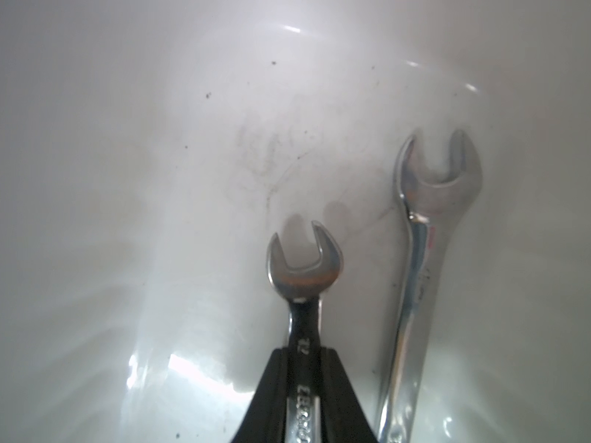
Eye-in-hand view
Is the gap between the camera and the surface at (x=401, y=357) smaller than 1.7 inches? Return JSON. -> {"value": false}
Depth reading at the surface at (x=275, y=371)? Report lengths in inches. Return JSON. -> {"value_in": 3.2}
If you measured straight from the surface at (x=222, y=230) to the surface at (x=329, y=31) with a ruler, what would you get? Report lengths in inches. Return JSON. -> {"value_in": 3.0}
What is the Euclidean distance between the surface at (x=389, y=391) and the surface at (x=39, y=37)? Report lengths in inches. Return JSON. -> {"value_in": 7.0}
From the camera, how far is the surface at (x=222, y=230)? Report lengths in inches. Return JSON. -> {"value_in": 3.7}
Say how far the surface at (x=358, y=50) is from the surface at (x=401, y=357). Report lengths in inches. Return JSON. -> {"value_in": 4.4}
